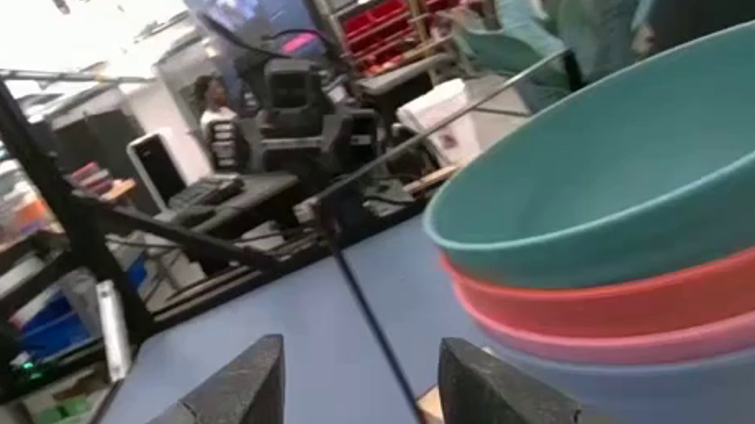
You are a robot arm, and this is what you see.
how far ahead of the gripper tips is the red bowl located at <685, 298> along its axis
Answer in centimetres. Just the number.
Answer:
4.7
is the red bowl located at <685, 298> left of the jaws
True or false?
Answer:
False.
